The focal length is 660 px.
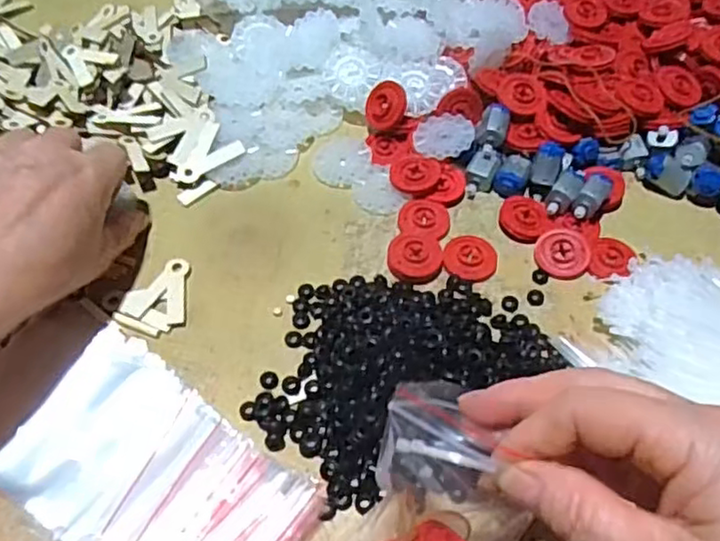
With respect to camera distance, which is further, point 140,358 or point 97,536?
point 140,358

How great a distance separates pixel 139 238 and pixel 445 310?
0.188 metres

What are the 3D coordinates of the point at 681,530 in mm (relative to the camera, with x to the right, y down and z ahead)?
(92, 75, 191)

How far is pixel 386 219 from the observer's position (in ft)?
1.383

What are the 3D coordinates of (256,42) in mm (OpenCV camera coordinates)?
(-74, -164, 475)

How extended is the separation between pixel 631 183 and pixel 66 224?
0.350 meters

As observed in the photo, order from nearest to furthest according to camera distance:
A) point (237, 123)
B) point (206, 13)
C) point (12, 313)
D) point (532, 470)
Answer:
point (532, 470) < point (12, 313) < point (237, 123) < point (206, 13)

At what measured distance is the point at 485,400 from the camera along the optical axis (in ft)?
0.841

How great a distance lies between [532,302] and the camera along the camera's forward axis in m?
0.388

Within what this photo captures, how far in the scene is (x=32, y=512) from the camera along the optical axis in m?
0.309

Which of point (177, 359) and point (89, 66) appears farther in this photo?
point (89, 66)

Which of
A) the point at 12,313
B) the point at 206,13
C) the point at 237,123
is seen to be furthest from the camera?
the point at 206,13

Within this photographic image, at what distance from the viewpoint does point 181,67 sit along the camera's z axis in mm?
474

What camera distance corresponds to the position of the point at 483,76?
1.493 feet

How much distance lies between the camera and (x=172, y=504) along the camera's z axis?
0.309 meters

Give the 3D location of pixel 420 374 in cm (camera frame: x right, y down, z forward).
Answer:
(3.0, 5.1, 32.8)

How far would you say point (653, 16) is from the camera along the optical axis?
0.506 metres

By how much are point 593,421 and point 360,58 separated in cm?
32.9

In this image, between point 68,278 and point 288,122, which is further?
point 288,122

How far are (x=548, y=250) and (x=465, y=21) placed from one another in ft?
0.618

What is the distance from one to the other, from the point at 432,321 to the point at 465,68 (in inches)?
7.85

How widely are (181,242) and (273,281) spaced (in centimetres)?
6.5

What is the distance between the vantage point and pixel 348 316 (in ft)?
1.189
